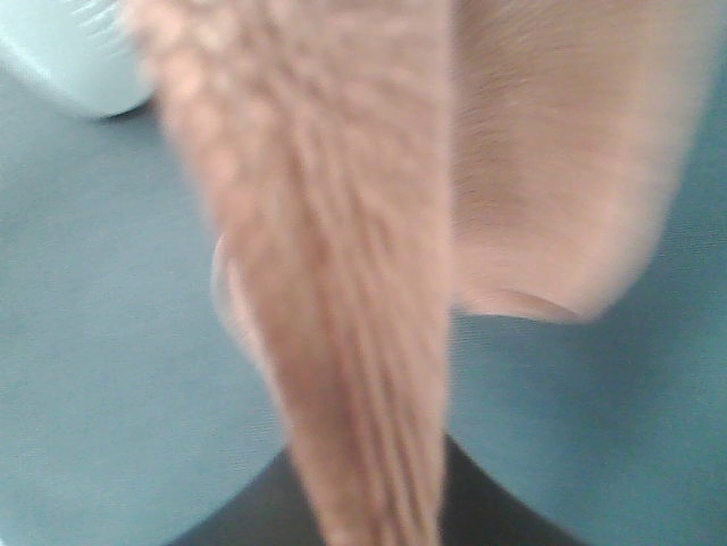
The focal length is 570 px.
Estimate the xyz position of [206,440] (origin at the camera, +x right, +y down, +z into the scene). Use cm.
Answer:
(-9.6, 11.4, 34.8)

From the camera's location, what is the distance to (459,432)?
0.336 meters

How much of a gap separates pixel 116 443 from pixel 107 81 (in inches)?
10.58

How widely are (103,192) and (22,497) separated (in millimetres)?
211

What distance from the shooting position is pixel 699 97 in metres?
0.406

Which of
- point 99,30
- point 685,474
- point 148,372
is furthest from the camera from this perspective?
point 99,30

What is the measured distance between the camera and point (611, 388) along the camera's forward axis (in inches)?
13.25

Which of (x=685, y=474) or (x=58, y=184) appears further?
(x=58, y=184)

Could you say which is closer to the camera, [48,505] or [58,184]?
[48,505]

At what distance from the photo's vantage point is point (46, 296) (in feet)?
1.317

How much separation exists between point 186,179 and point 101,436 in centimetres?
18.5

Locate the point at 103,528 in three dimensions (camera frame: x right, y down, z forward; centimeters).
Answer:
(-15.2, 16.1, 33.6)

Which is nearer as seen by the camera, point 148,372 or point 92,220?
point 148,372

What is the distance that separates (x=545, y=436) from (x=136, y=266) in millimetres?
290

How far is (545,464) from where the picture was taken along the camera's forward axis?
1.065ft

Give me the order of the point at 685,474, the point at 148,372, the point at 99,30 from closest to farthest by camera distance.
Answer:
the point at 685,474, the point at 148,372, the point at 99,30

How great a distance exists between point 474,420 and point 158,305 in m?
0.220

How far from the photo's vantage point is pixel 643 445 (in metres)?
0.324

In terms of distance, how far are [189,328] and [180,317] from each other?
10 mm

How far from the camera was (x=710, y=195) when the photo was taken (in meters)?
0.375

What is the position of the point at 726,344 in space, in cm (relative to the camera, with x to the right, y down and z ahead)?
(21.4, 5.4, 33.9)

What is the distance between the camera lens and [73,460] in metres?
0.354

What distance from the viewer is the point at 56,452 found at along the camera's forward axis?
0.357m
